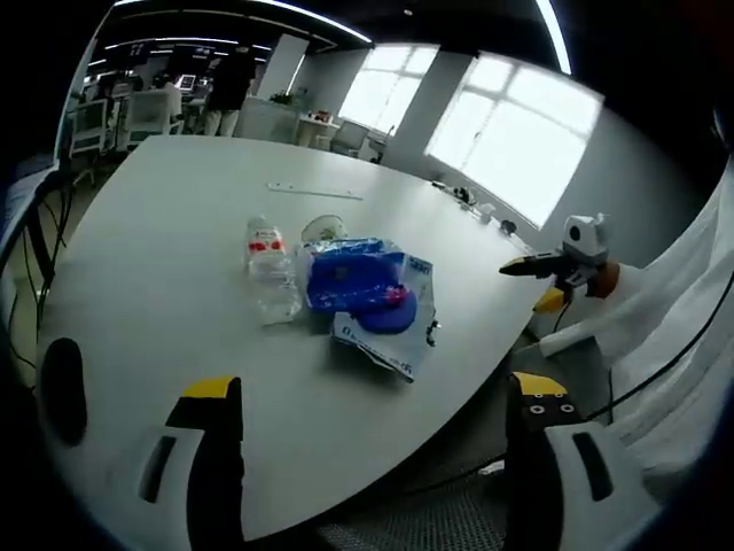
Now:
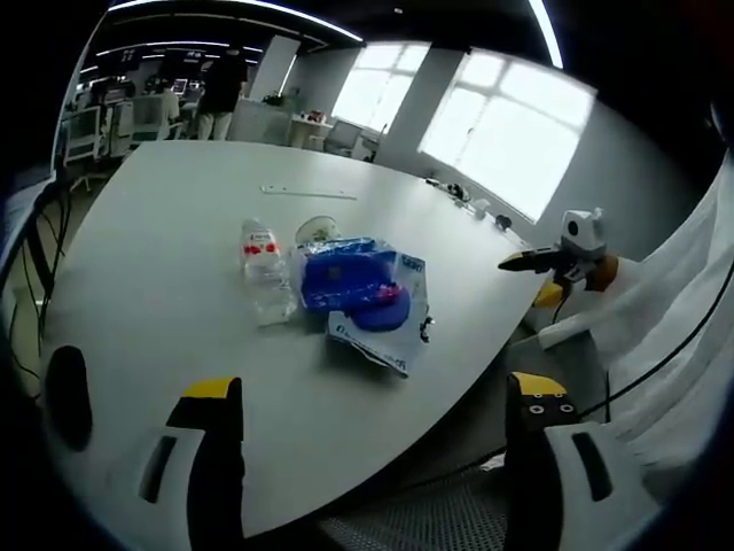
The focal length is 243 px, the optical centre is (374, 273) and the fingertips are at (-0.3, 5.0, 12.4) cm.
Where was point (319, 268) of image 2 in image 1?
[326, 267]
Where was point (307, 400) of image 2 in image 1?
[310, 402]
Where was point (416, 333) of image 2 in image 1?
[423, 337]
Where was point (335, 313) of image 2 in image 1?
[341, 314]
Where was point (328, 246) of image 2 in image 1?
[335, 245]
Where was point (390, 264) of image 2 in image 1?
[398, 266]
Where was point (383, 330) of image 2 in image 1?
[389, 332]
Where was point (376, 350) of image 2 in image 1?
[382, 353]
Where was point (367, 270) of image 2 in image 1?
[374, 271]
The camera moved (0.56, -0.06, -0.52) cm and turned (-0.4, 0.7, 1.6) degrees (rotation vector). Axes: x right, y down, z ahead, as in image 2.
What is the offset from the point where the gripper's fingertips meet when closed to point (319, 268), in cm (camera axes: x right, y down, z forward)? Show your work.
Match in image 1: (326, 267)
Lens distortion: small
Corrected for the turn = (326, 267) rotated by (0.4, -0.7, -1.6) degrees = (323, 267)
Disparity in x = 323 − 319 = 4 px, too small to triangulate
Depth ≈ 28.0 cm
Right of the camera ≈ -6.5 cm
Down from the camera ≈ -0.6 cm
Offset = (right, down, depth) − fingertips = (-6.5, -0.6, 28.0) − (-0.3, 5.0, 12.4) = (-6.2, -5.6, 15.6) cm
Would the fingertips close on that exact spot? no
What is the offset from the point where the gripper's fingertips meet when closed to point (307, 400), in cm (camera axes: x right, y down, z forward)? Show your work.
Match in image 1: (310, 402)
Lens distortion: too large to triangulate
Depth ≈ 20.6 cm
Right of the camera ≈ -6.4 cm
Down from the camera ≈ 12.3 cm
Offset = (right, down, depth) − fingertips = (-6.4, 12.3, 20.6) − (-0.3, 5.0, 12.4) = (-6.1, 7.3, 8.2) cm
Would the fingertips close on that exact spot? no
